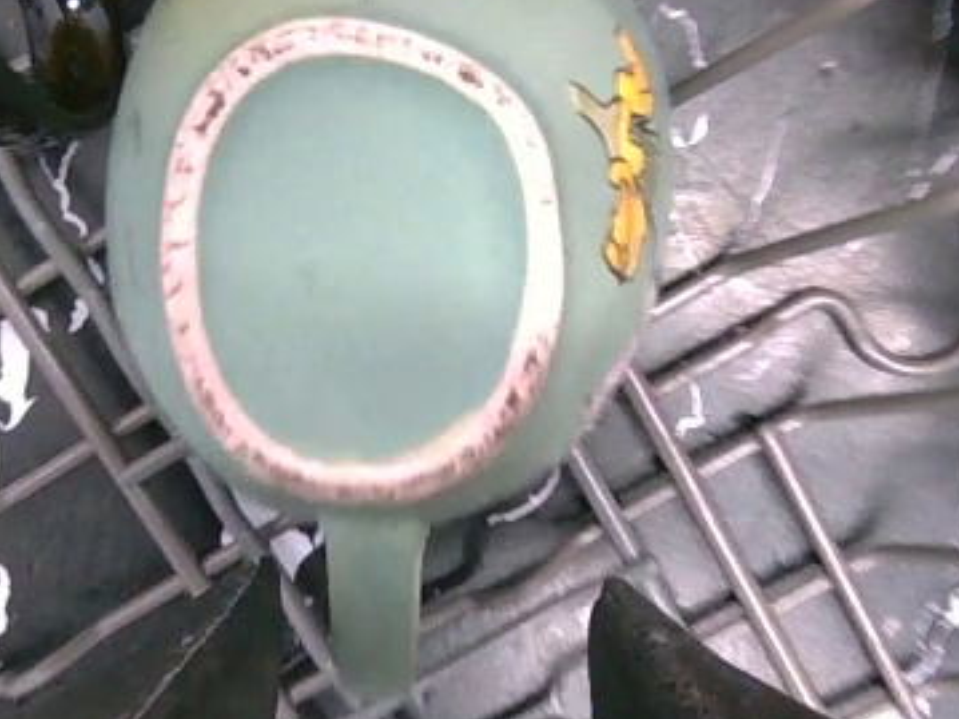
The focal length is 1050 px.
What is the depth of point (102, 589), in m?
0.196
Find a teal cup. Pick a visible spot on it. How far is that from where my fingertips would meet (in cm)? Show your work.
Where the fingertips would meet: at (430, 598), depth ≈ 14.9 cm
Teal cup: at (369, 257), depth ≈ 10.4 cm
Ahead = object depth − fingertip depth = 10.4 − 14.9 = -4.5 cm
Right of the fingertips ≈ -0.5 cm
Down from the fingertips ≈ -3.9 cm
Straight-line distance = √(ahead² + right² + down²) = √((-4.5)² + (-0.5)² + (-3.9)²) = 6.0 cm
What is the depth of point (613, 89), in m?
0.112
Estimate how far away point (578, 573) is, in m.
0.191
